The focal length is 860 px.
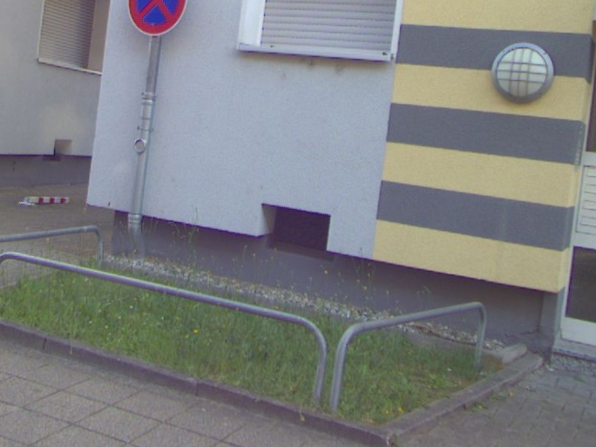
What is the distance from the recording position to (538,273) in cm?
614

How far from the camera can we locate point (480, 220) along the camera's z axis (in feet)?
20.5

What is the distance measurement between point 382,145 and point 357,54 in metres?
0.82

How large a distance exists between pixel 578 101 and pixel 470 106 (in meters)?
0.68

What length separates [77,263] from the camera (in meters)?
7.53

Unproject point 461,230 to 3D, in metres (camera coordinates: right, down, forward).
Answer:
(1.11, 0.03, 6.31)

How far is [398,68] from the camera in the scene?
6411mm

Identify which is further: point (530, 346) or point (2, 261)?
point (2, 261)

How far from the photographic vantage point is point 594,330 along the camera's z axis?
6.49 m

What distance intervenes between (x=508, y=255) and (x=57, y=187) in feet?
31.0

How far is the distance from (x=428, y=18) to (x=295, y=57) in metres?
1.05

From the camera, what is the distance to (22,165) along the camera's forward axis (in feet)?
43.3

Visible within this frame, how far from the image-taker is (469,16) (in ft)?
20.5

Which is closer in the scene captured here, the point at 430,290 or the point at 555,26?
the point at 555,26

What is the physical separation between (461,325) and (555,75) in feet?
5.83

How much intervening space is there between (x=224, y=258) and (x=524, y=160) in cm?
246

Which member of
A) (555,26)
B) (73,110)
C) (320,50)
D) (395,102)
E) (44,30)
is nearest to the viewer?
(555,26)

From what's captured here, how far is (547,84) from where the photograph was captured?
19.8 ft

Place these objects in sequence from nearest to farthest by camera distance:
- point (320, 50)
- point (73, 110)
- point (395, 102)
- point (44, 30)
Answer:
point (395, 102)
point (320, 50)
point (44, 30)
point (73, 110)

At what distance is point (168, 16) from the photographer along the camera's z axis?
6.85 metres

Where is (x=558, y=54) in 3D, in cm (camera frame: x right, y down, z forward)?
(171, -110, 600)

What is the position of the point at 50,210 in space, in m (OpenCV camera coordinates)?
(-3.29, -0.15, 11.09)

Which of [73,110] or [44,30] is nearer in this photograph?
[44,30]
